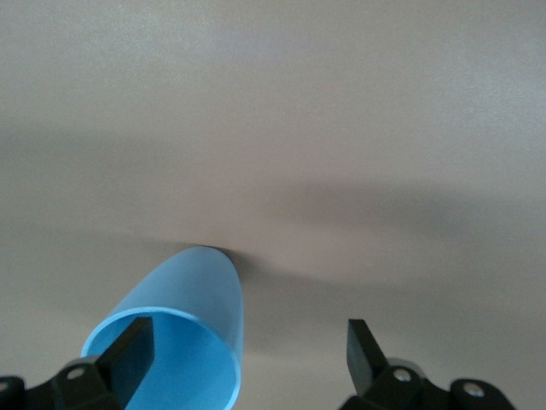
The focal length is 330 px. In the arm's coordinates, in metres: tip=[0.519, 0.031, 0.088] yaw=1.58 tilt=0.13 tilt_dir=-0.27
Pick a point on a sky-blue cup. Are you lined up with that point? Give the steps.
Sky-blue cup: at (190, 295)
Spot straight below the gripper: (263, 256)
Error right in the picture ≈ -0.032 m
Error up in the picture ≈ 0.015 m, after correcting for the viewing angle (in raw pixels, the point is below the landing spot)
Picture right, in the arm's axes = (cos(yaw), sin(yaw)) = (cos(1.58), sin(1.58)) = (-0.009, 1.000)
Picture up, in the arm's axes = (-sin(yaw), cos(yaw)) = (-1.000, -0.009)
Move = error right · picture right + error up · picture up = -0.032 · (-0.009, 1.000) + 0.015 · (-1.000, -0.009) = (-0.015, -0.032) m
Target = tip + move = (0.519, 0.031) + (-0.015, -0.032) = (0.504, -0.001) m
Length of the move = √((-0.015)² + (-0.032)²) = 0.035 m
Lined up (within 0.02 m)? 0.035 ≥ 0.02, so no
